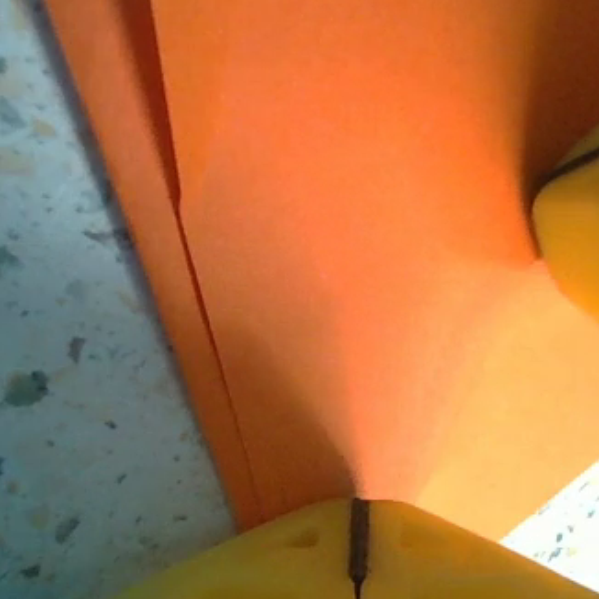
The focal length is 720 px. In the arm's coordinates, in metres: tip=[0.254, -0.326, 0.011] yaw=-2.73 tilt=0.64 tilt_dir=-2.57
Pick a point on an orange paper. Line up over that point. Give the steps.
Orange paper: pixel (331, 100)
Where the gripper would land: (349, 531)
Offset right in the image ~ -0.004 m
Offset up in the image ~ 0.056 m
Image right, in the arm's axes = (cos(yaw), sin(yaw)) = (cos(-2.73), sin(-2.73)) = (-0.916, -0.400)
Image up, in the arm's axes = (-sin(yaw), cos(yaw)) = (0.400, -0.916)
Move = offset right * image right + offset up * image up = -0.004 * (-0.916, -0.400) + 0.056 * (0.400, -0.916) = (0.026, -0.050) m
New position = tip + move = (0.254, -0.326) + (0.026, -0.050) = (0.280, -0.376) m
Distance to move = sqrt(0.026**2 + (-0.050)**2) = 0.056 m
Lined up to begin with (within 0.02 m)? 0.056 >= 0.02, so no
